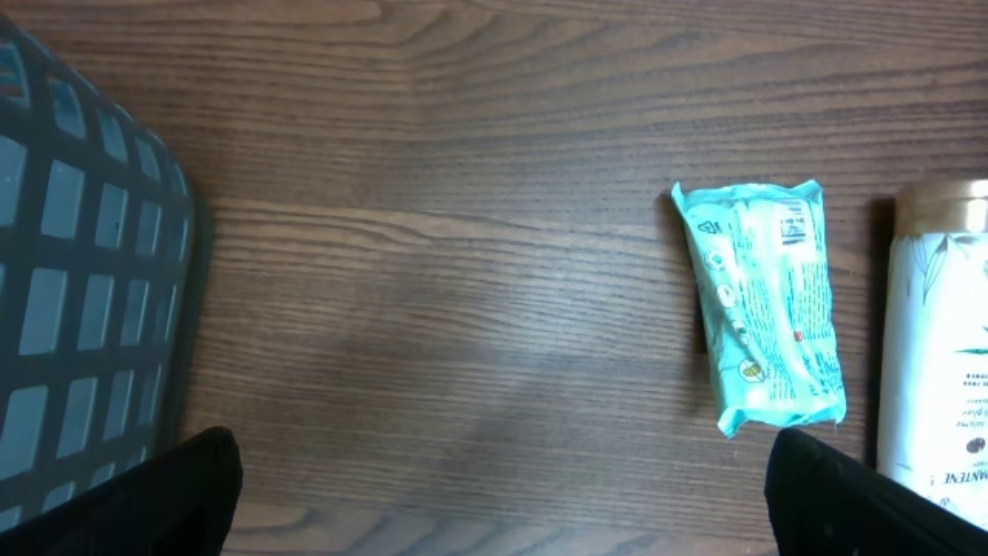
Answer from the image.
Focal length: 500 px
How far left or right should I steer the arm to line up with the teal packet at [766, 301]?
Right 13.6 cm
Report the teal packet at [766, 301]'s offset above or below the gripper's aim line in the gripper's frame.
Down 4.8 cm
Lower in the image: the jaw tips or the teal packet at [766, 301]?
The jaw tips
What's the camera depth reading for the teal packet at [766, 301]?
About 25.0 cm
